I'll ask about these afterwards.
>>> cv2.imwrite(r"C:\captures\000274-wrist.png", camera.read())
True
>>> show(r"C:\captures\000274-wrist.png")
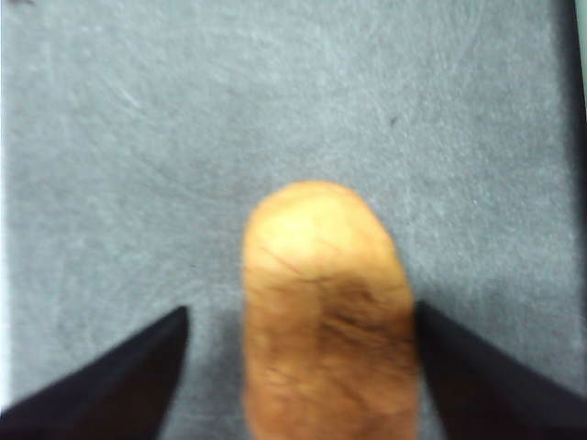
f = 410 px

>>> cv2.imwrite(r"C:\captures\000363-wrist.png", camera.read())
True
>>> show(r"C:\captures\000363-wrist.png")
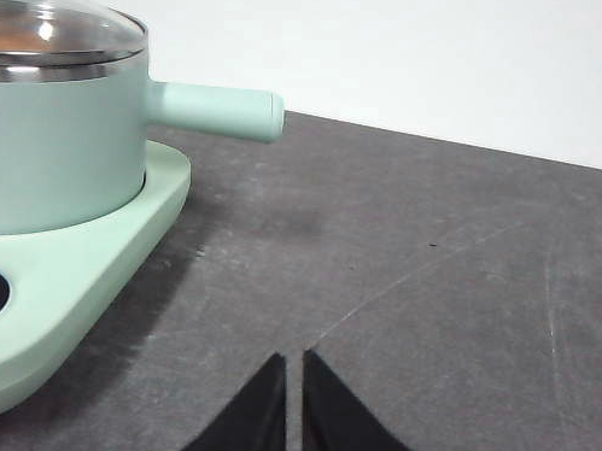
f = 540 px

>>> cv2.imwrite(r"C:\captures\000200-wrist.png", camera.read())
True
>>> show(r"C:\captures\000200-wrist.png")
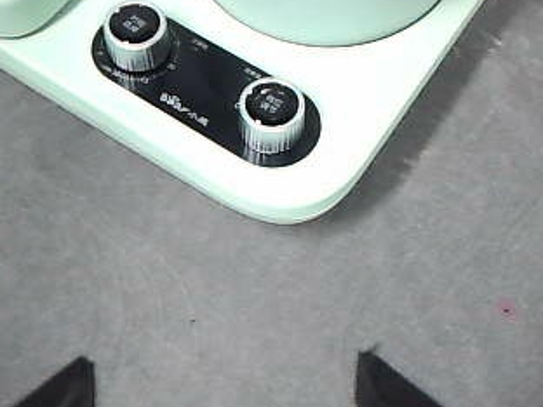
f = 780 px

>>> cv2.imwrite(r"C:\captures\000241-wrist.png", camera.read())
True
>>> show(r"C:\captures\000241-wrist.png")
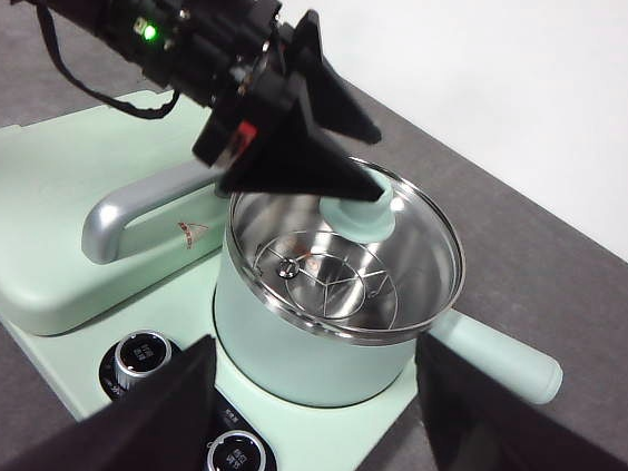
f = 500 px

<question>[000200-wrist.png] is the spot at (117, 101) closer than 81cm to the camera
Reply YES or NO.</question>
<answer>YES</answer>
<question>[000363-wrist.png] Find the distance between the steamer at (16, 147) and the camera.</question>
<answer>Approx. 26cm</answer>
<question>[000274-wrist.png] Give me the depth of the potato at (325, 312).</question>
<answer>Approx. 11cm</answer>
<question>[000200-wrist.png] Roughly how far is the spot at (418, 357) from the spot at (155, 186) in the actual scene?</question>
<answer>Approx. 17cm</answer>
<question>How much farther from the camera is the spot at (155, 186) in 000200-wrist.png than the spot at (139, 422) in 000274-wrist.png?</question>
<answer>35cm</answer>
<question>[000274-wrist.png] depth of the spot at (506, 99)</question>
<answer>Approx. 17cm</answer>
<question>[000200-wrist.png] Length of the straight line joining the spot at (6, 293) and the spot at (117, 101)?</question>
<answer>Approx. 12cm</answer>
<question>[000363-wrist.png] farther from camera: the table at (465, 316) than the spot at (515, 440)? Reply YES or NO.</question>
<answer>YES</answer>
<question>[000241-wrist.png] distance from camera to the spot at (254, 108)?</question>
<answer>Approx. 23cm</answer>
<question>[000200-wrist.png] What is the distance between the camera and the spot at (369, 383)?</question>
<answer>Approx. 11cm</answer>
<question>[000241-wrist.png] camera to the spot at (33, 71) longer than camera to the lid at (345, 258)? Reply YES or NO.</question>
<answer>YES</answer>
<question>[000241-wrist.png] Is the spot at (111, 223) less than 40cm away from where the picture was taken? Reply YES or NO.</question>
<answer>YES</answer>
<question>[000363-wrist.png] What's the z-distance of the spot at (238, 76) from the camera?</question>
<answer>Approx. 72cm</answer>
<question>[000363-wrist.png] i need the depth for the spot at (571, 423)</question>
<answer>Approx. 30cm</answer>
